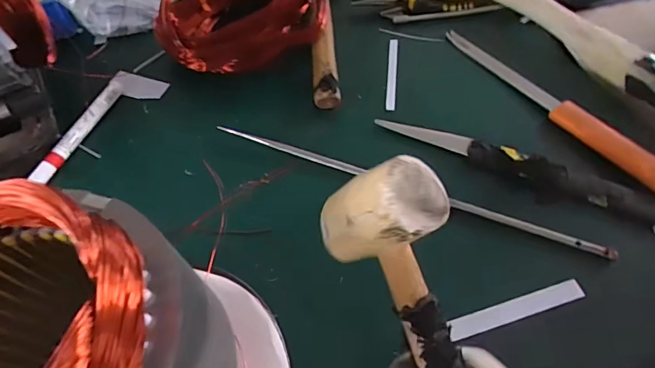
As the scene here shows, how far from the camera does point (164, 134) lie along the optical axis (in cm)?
44.8

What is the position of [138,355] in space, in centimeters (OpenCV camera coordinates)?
(-7.6, 6.9, 17.6)

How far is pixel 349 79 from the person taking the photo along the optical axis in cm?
46.4

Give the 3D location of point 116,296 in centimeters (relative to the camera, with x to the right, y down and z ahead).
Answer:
(-8.4, 4.5, 17.3)

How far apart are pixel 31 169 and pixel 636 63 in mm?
588

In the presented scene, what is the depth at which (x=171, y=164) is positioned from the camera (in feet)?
1.403

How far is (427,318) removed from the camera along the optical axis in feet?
0.742

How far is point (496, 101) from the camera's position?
0.446 metres

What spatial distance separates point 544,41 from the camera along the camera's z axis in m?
0.499

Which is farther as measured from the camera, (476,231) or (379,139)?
(379,139)

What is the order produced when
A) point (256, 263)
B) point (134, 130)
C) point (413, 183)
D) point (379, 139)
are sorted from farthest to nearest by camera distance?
point (134, 130), point (379, 139), point (256, 263), point (413, 183)

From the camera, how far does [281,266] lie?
36.2cm

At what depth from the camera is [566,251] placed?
0.349 meters

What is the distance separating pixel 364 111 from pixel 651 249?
266mm

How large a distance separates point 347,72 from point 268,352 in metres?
0.295

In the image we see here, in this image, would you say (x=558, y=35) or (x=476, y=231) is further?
(x=558, y=35)

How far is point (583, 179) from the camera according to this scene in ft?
1.224

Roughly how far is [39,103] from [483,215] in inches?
17.01

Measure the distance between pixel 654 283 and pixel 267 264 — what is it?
29.2 centimetres

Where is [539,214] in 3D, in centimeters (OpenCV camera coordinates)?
(17.7, 2.5, 36.6)

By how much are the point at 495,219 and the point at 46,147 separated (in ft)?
1.379

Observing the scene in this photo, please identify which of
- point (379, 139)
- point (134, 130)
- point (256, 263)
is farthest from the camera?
point (134, 130)

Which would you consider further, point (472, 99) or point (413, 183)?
point (472, 99)
